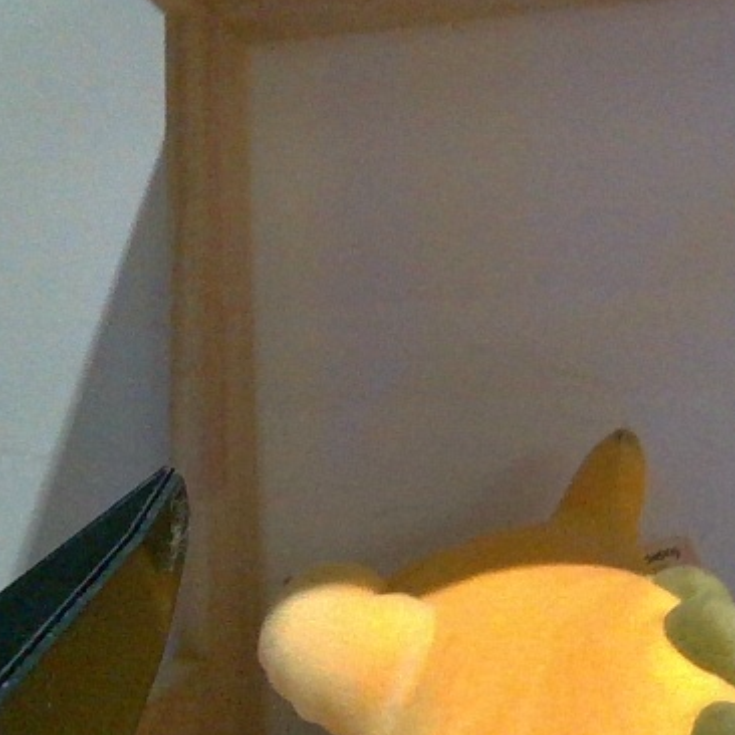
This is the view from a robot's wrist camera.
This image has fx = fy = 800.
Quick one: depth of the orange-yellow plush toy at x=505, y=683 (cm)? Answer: About 20.1 centimeters
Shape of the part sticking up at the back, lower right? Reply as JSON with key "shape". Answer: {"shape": "tapered with a rounded tip"}
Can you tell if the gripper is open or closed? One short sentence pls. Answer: Not for sure, since only one dark finger-like part is visible at the lower left.
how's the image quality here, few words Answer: Grainy and a bit soft
